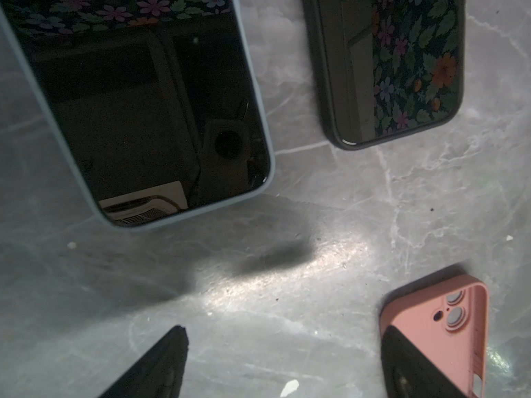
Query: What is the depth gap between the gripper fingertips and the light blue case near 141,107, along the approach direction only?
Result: ~1.3 in
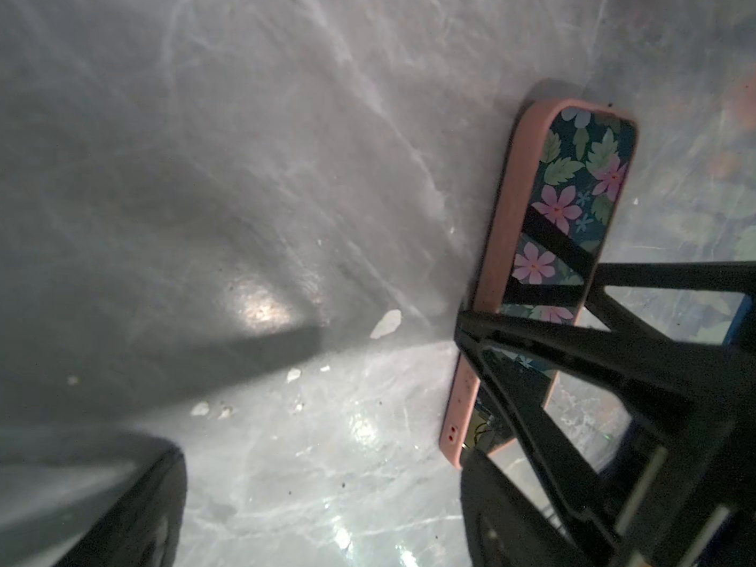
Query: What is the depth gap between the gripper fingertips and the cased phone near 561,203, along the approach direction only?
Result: ~2.7 in
